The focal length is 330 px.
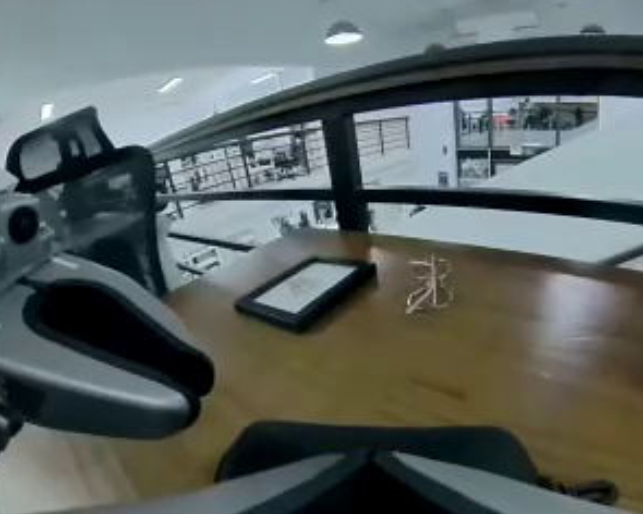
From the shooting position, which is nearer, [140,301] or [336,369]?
[140,301]

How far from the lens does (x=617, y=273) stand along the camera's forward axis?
30.3 cm

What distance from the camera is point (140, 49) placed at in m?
3.523

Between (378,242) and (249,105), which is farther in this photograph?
(249,105)

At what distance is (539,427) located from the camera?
0.548 feet

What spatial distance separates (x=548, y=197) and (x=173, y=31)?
4581mm

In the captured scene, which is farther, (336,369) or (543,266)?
(543,266)

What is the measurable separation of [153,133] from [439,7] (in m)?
4.551

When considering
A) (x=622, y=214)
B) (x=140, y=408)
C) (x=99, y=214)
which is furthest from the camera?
(x=99, y=214)

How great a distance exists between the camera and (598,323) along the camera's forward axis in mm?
239

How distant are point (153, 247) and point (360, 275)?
2.351ft

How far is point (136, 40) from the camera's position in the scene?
3.389 m

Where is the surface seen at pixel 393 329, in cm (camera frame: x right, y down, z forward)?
(6.9, 7.0, 30.6)

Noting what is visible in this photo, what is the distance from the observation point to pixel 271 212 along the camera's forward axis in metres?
4.256

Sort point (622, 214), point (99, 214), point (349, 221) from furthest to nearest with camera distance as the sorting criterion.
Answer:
point (99, 214) > point (349, 221) > point (622, 214)

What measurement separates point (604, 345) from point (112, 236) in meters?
1.077

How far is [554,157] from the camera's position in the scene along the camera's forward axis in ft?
5.171

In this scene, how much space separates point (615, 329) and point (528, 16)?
5665mm

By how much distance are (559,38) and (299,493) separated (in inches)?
20.78

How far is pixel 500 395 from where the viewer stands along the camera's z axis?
0.659 ft

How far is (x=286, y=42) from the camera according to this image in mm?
4393

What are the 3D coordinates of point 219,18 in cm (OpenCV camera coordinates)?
(-130.5, -291.2, 362.1)

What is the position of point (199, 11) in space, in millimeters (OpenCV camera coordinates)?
(-1490, -2884, 3433)
